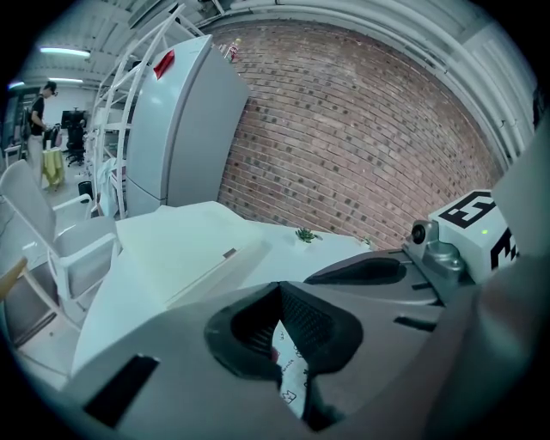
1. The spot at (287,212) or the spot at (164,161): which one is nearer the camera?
spot at (164,161)
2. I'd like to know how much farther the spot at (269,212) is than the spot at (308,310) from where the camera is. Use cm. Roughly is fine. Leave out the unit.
102
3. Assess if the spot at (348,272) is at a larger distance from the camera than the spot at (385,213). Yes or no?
No.
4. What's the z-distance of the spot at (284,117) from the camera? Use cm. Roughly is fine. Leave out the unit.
83
